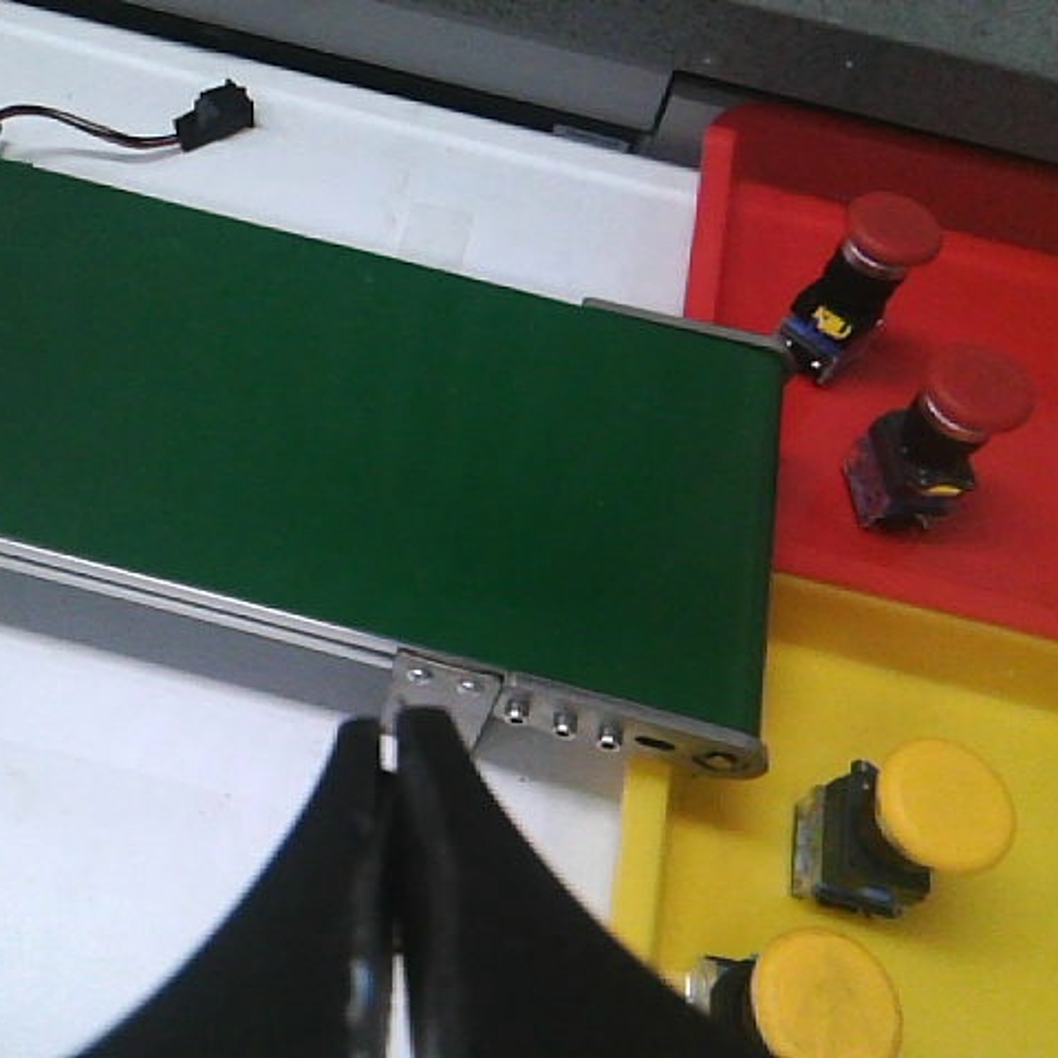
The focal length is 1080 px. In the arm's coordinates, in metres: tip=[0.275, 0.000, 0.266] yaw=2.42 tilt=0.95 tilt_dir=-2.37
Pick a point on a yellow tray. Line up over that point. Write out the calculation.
Yellow tray: pixel (992, 959)
Spot straight below the gripper: below the picture
Offset right in the picture ≈ 0.218 m
Offset up in the picture ≈ 0.034 m
Picture right, in the arm's axes = (cos(yaw), sin(yaw)) = (cos(2.42), sin(2.42)) = (-0.751, 0.661)
Picture up, in the arm's axes = (-sin(yaw), cos(yaw)) = (-0.661, -0.751)
Move = offset right × picture right + offset up × picture up = 0.218 × (-0.751, 0.661) + 0.034 × (-0.661, -0.751) = (-0.186, 0.119) m
Target = tip + move = (0.275, 0.000) + (-0.186, 0.119) = (0.089, 0.119) m
Length of the move = √((-0.186)² + 0.119²) = 0.221 m
Lined up to begin with (within 0.02 m)? 0.221 ≥ 0.02, so no
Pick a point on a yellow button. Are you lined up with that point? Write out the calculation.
Yellow button: pixel (944, 805)
Spot straight below the gripper: below the picture
Offset right in the picture ≈ 0.167 m
Offset up in the picture ≈ 0.059 m
Picture right, in the arm's axes = (cos(yaw), sin(yaw)) = (cos(2.42), sin(2.42)) = (-0.751, 0.661)
Picture up, in the arm's axes = (-sin(yaw), cos(yaw)) = (-0.661, -0.751)
Move = offset right × picture right + offset up × picture up = 0.167 × (-0.751, 0.661) + 0.059 × (-0.661, -0.751) = (-0.164, 0.066) m
Target = tip + move = (0.275, 0.000) + (-0.164, 0.066) = (0.111, 0.066) m
Length of the move = √((-0.164)² + 0.066²) = 0.177 m
Lined up (within 0.02 m)? 0.177 ≥ 0.02, so no
